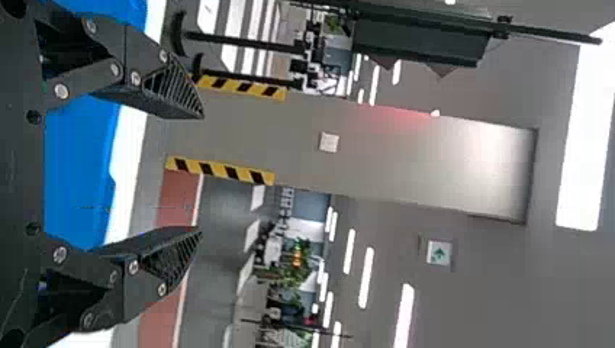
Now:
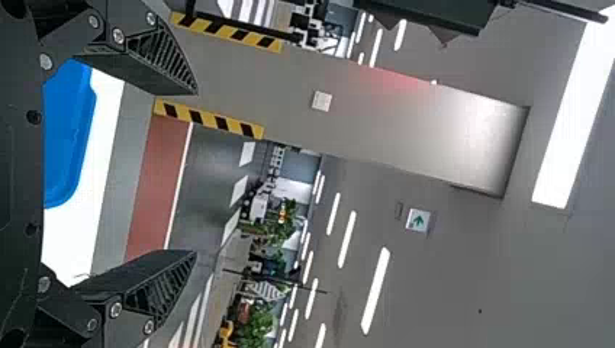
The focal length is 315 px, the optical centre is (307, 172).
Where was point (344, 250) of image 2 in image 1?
[365, 289]
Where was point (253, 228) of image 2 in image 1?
[268, 273]
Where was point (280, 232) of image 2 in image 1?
[296, 275]
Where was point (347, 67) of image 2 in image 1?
[350, 108]
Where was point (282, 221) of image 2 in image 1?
[297, 263]
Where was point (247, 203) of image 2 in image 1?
[260, 247]
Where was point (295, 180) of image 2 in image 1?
[307, 219]
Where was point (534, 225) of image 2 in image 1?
[564, 250]
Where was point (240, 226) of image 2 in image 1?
[255, 272]
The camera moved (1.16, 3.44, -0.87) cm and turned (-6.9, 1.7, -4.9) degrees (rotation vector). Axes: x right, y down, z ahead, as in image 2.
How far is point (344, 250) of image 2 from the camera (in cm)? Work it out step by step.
Same point in image 1: (365, 289)
Lens distortion: small
Corrected for the turn = (365, 289) rotated by (6.9, -1.7, 4.9) degrees = (345, 251)
Disparity in x = 345 - 344 = 1 px, too small to triangulate
Depth ~ 668.4 cm
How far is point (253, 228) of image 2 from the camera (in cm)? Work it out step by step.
Same point in image 1: (268, 273)
Lens distortion: small
Corrected for the turn = (268, 273) rotated by (6.9, -1.7, 4.9) degrees = (253, 229)
Disparity in y = 229 - 228 = 1 px, too small to triangulate
Depth ~ 909.7 cm
